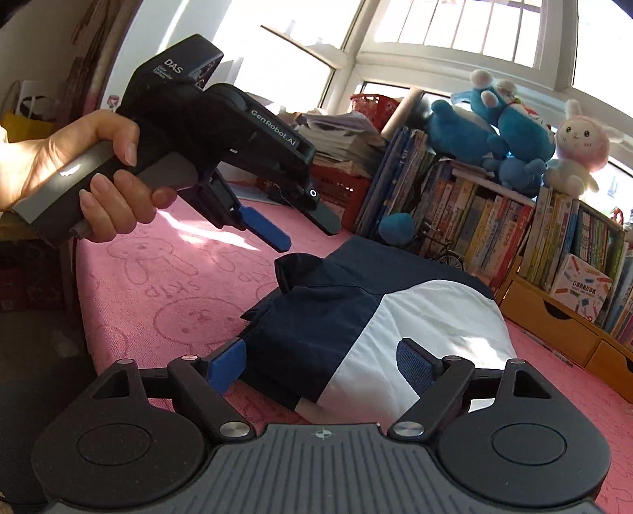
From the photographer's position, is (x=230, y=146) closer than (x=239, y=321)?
Yes

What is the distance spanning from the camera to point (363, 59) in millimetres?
851

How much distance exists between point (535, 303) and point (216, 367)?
1.905 feet

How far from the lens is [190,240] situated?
1.131ft

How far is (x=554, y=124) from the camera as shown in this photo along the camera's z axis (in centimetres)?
52.2

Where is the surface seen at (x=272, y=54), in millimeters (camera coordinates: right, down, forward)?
(-152, -649, 700)

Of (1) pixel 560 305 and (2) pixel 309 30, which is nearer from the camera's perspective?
(1) pixel 560 305

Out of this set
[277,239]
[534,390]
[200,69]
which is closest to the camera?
[534,390]

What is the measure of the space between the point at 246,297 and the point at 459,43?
1108mm

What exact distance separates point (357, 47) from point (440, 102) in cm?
56.4

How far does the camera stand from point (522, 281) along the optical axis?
0.490 meters

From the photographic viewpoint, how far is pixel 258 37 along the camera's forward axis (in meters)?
0.633

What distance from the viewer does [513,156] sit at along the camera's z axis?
1.718ft

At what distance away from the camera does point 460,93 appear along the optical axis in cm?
58.0

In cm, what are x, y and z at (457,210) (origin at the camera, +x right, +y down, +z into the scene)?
(29.1, -13.4, 59.1)

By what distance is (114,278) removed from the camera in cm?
21.4

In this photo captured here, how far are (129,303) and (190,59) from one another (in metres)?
0.187

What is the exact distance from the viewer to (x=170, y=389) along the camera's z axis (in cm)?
7.7

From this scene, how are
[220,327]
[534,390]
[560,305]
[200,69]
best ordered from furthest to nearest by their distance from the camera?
[560,305] → [220,327] → [200,69] → [534,390]

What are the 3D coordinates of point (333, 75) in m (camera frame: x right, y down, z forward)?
(0.035, -0.705, 0.894)

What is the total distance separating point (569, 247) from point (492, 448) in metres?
0.650

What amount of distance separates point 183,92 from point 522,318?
2.028 ft

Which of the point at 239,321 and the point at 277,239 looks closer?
the point at 239,321
